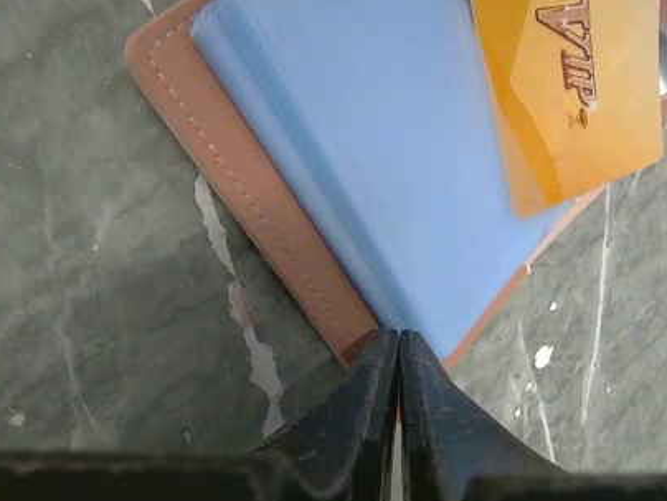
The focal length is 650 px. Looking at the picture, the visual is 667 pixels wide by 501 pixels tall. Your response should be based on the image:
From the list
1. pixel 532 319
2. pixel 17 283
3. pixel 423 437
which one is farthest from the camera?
pixel 532 319

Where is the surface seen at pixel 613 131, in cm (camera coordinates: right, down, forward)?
(7.7, -3.3, 17.2)

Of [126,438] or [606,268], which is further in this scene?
[606,268]

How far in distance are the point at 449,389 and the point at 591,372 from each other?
0.380ft

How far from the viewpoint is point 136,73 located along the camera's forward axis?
0.116 m

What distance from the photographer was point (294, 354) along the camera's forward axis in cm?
14.3

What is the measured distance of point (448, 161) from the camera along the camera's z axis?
0.493 ft

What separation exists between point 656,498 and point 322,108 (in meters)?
0.107

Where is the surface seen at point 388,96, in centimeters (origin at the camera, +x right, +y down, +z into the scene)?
(1.2, -3.3, 13.8)

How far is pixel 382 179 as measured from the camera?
0.139 m

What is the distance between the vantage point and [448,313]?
153 millimetres

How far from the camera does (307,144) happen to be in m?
0.128

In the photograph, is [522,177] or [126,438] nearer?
[126,438]

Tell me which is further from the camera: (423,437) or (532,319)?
(532,319)

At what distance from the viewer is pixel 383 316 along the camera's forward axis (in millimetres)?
145

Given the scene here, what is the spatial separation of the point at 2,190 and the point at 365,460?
75mm

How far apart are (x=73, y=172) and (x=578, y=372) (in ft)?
0.511

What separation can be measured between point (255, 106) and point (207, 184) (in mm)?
19

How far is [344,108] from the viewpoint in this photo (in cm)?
13.2

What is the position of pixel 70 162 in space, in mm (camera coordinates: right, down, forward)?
(-45, -15, 117)

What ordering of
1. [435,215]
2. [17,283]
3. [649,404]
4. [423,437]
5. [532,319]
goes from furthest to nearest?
1. [649,404]
2. [532,319]
3. [435,215]
4. [17,283]
5. [423,437]

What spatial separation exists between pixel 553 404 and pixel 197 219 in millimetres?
125

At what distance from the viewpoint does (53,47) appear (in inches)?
4.51
